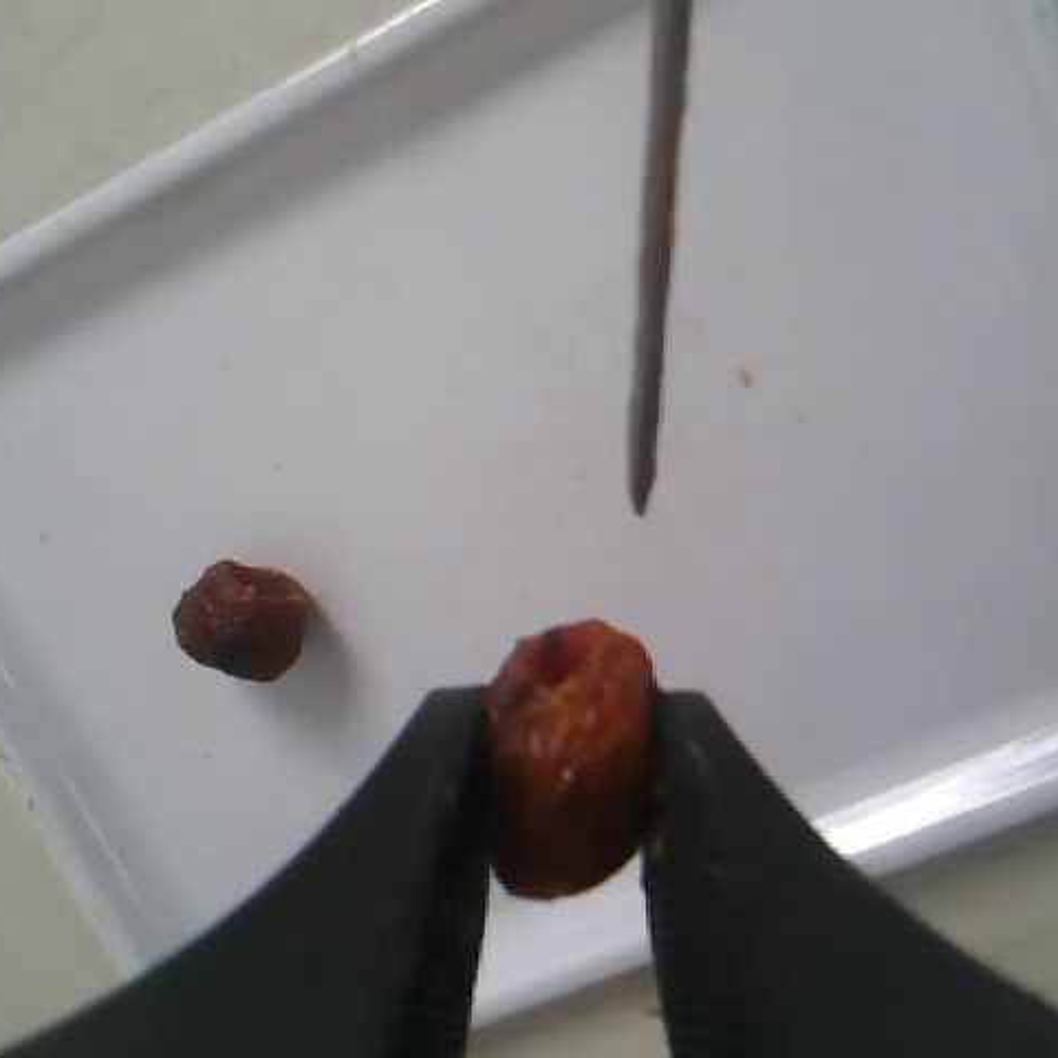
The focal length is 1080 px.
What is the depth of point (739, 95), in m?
0.206
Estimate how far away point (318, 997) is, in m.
0.064
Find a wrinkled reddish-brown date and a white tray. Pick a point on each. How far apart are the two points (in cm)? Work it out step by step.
Wrinkled reddish-brown date: pixel (571, 695), depth ≈ 10.8 cm
White tray: pixel (320, 347), depth ≈ 22.5 cm
Gap across the image ≈ 7.1 cm
Depth gap = 22.5 − 10.8 = 11.7 cm
Distance = √(gap across the image² + depth gap²) = √(7.1² + 11.7²) = 13.7 cm
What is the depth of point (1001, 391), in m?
0.210
